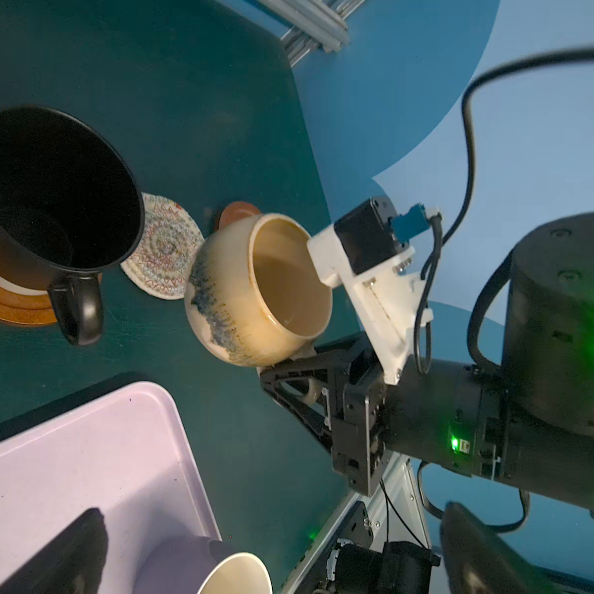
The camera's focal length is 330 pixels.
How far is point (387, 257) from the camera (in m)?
0.176
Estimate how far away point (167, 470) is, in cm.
31.4
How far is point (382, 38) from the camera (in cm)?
51.9
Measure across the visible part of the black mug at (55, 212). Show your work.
Actual size: about 10.4 cm
Edge pixels: (2, 278), (110, 145)
Size in the image = sqrt((110 - 2)^2 + (278 - 145)^2) = 171 px
